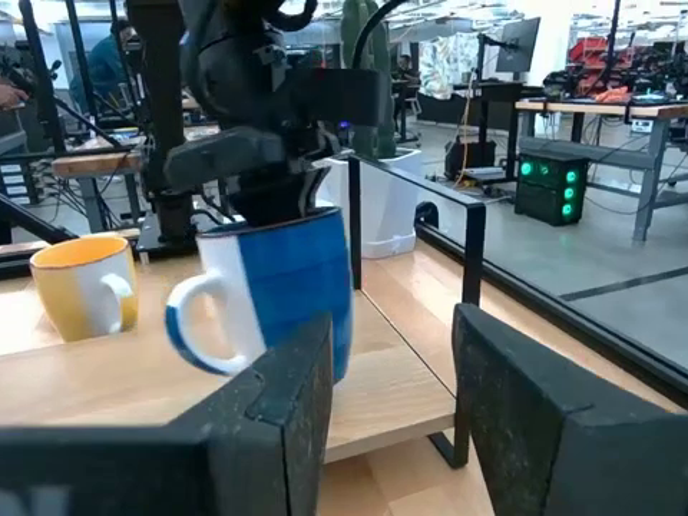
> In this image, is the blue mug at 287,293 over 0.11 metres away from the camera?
yes
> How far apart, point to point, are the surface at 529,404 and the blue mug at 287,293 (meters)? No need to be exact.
0.19 metres
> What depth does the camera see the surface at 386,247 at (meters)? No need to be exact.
0.71 metres
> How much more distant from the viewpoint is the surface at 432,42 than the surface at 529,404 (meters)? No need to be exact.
4.82 metres
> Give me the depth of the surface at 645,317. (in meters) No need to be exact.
2.57 metres
